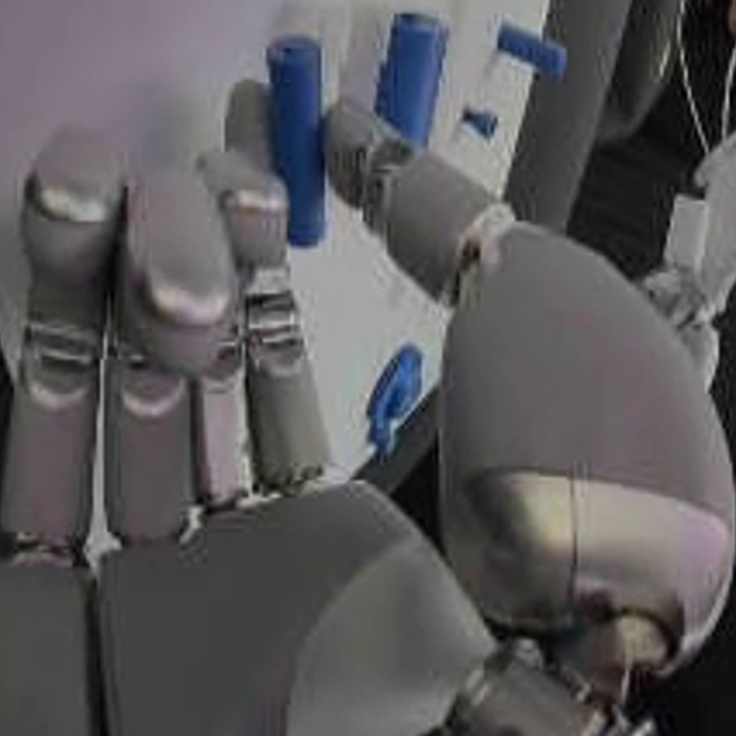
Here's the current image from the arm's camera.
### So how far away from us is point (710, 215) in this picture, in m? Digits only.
0.309

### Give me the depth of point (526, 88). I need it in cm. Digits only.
33.7

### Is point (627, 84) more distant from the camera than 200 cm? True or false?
false

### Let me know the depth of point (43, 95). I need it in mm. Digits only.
91

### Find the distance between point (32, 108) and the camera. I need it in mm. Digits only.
91

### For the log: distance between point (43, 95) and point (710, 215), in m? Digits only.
0.422

